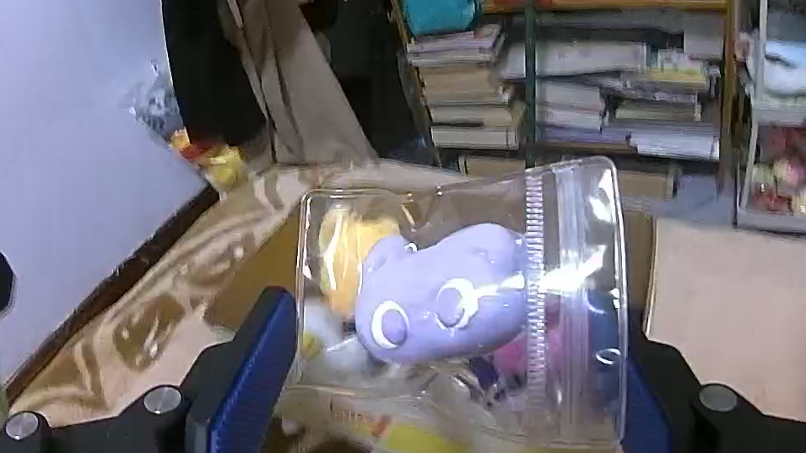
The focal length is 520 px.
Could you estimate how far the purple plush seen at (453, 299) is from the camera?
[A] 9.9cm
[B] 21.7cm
A
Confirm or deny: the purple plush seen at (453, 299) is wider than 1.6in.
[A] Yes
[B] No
B
